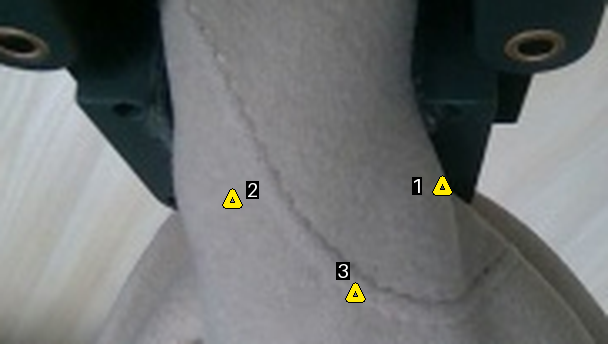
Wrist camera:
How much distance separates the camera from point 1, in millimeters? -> 88 mm
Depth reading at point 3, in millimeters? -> 85 mm
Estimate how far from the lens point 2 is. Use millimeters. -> 85 mm
